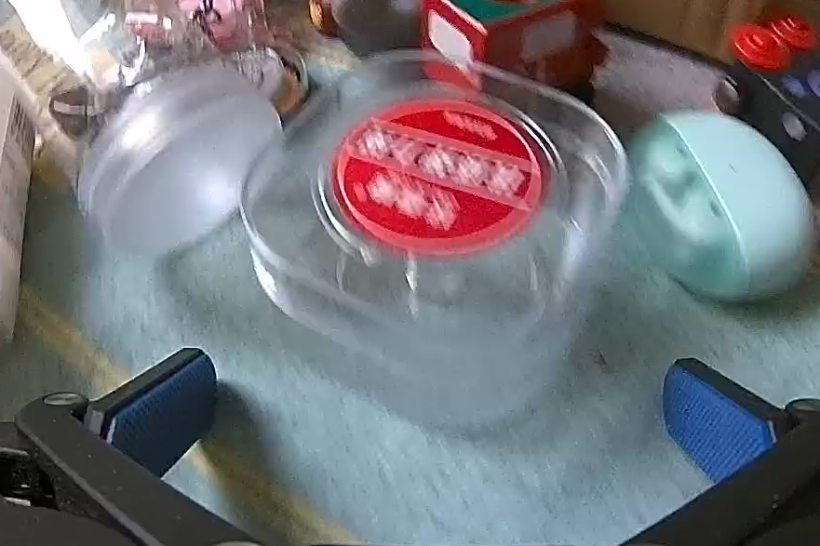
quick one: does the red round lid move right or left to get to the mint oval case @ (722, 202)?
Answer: right
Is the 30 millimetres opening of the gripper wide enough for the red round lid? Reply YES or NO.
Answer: NO.
